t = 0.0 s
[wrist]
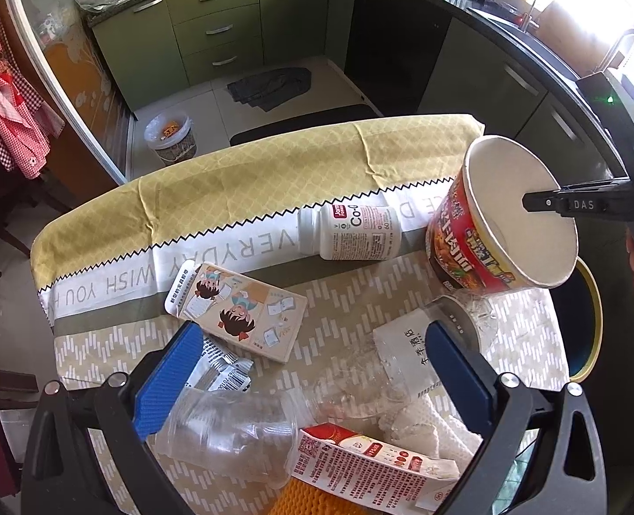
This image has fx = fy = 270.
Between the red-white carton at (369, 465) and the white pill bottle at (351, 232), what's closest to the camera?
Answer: the red-white carton
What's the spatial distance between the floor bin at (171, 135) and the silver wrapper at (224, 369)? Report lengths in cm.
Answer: ~121.1 cm
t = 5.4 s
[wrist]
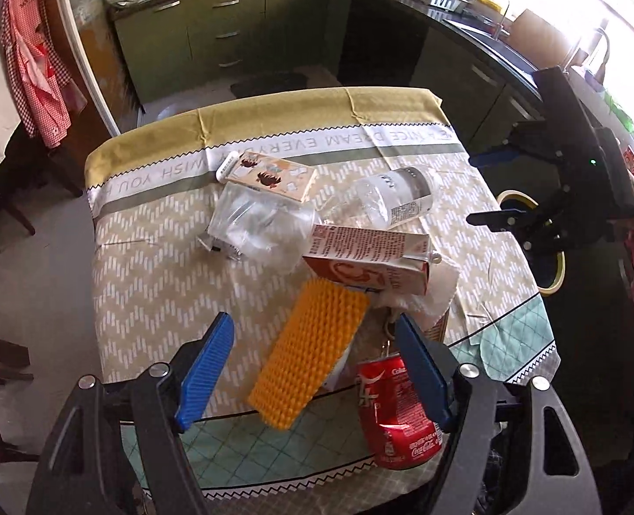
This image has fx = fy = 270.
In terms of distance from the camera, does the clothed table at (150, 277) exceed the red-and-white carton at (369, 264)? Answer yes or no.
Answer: yes
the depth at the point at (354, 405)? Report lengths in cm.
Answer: ~23.8 cm
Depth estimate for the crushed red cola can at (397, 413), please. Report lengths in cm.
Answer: ~19.3 cm
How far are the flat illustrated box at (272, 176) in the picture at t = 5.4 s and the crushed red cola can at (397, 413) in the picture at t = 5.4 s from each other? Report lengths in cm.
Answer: ~28.8 cm
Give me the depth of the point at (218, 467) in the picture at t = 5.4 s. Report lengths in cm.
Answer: ~19.6 cm
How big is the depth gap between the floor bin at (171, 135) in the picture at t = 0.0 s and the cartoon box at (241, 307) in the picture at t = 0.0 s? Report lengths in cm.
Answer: ~80.8 cm
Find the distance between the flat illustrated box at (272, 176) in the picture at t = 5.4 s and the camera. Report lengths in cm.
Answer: ~31.5 cm
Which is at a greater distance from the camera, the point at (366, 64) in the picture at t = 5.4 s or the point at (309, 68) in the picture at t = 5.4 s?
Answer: the point at (309, 68) in the picture at t = 5.4 s
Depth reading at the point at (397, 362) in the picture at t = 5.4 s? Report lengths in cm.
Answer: ~20.4 cm
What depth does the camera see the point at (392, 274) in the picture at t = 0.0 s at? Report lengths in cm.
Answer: ~24.2 cm
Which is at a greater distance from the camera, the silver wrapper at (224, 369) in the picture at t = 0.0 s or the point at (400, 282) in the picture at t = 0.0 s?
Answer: the point at (400, 282) in the picture at t = 0.0 s
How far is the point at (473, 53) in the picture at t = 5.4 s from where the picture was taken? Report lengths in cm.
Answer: ~59.4 cm
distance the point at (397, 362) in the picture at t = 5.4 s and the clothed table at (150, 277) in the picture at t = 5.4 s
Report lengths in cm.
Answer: ~27.1 cm
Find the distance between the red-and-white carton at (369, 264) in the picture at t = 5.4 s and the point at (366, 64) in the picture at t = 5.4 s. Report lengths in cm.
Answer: ~140.2 cm
